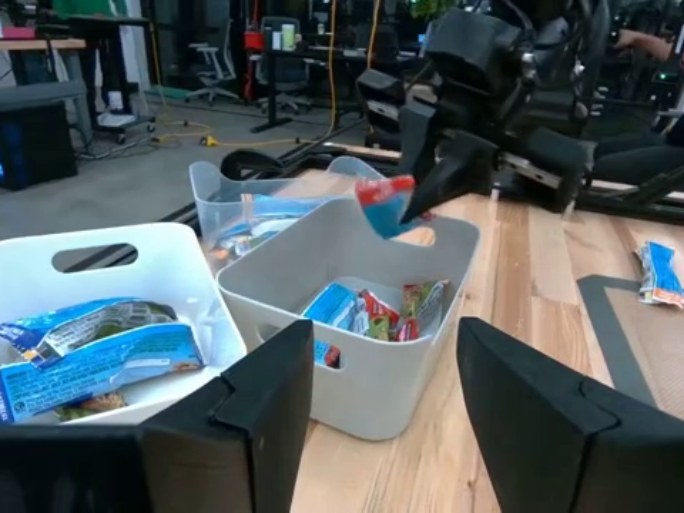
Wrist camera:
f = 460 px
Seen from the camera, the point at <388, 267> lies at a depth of 43.9 cm.
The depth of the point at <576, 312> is 42.9 cm.
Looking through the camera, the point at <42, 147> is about 292.5 cm away.
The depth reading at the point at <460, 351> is 10.2 cm.
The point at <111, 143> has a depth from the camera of 377.4 cm.
